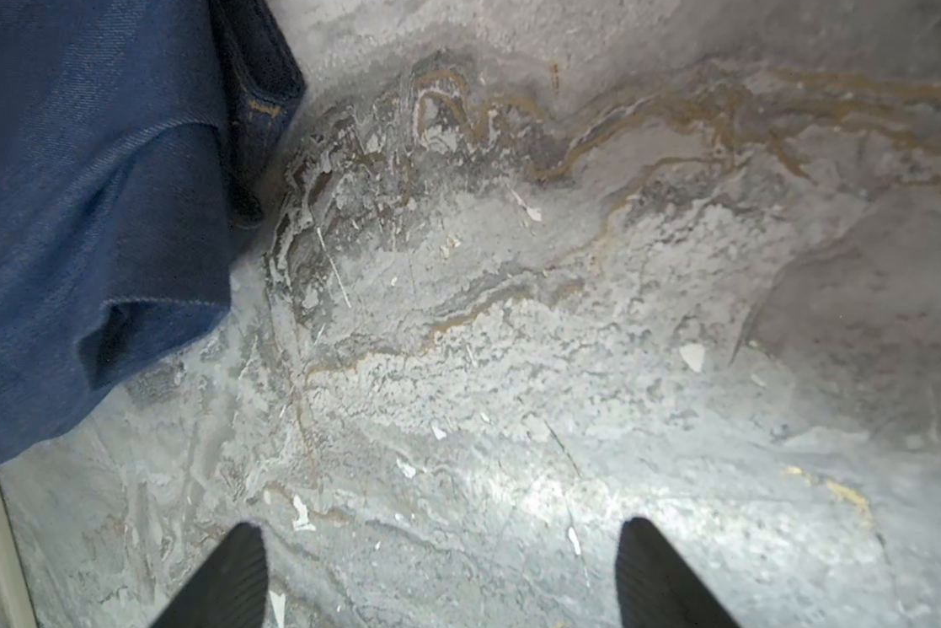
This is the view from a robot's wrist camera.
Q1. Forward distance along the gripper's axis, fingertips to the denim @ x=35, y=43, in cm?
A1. 14.8

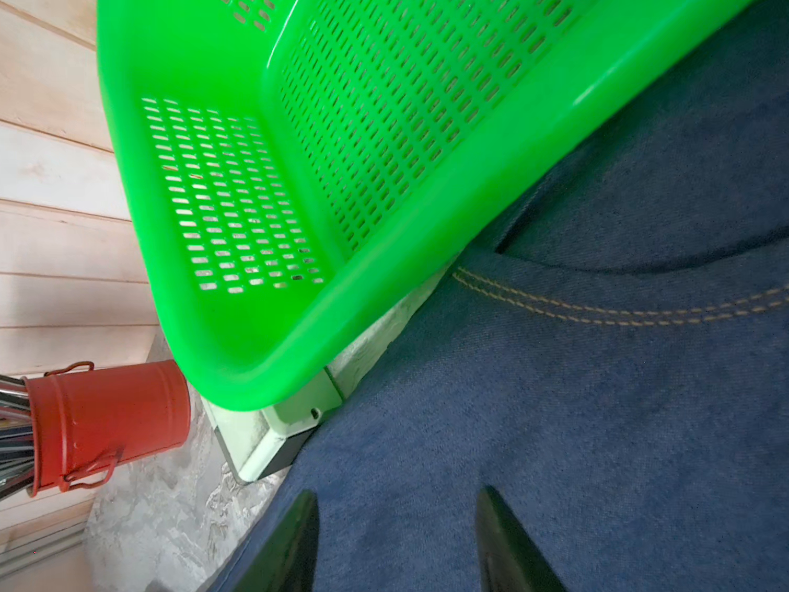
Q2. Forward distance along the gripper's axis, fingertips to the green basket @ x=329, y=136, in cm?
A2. 17.7

